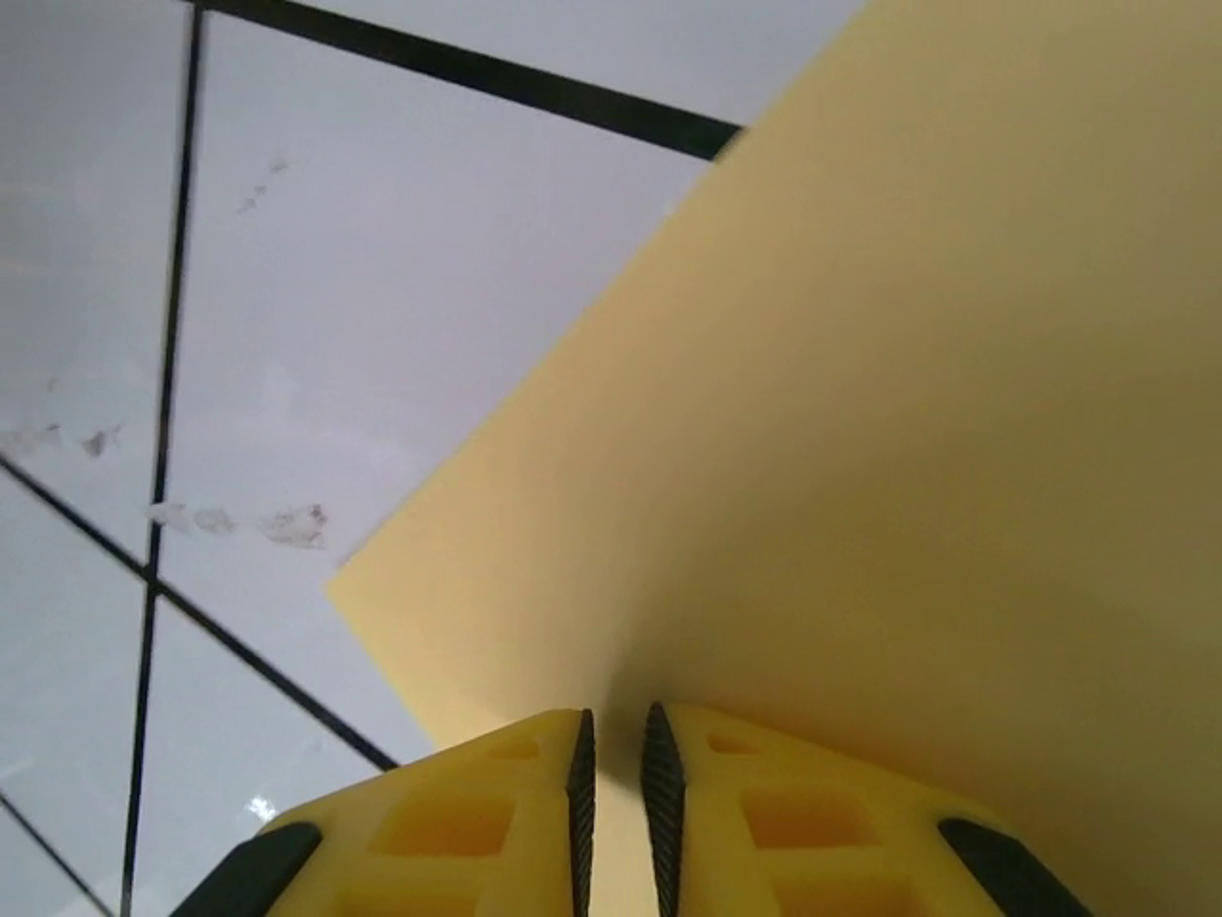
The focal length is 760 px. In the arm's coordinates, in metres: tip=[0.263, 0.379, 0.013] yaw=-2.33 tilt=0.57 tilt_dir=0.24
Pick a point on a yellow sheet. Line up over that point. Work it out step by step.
Yellow sheet: at (860, 478)
Where the gripper would land: (635, 736)
Error right in the image ≈ 0.026 m
Error up in the image ≈ 0.035 m
Image right, in the arm's axes = (cos(yaw), sin(yaw)) = (cos(-2.33), sin(-2.33)) = (-0.688, -0.725)
Image up, in the arm's axes = (-sin(yaw), cos(yaw)) = (0.725, -0.688)
Move = error right × image right + error up × image up = 0.026 × (-0.688, -0.725) + 0.035 × (0.725, -0.688) = (0.007, -0.043) m
New position = tip + move = (0.263, 0.379) + (0.007, -0.043) = (0.270, 0.336) m
Length of the move = √(0.007² + (-0.043)²) = 0.044 m
Already lined up (within 0.02 m)? 0.044 ≥ 0.02, so no
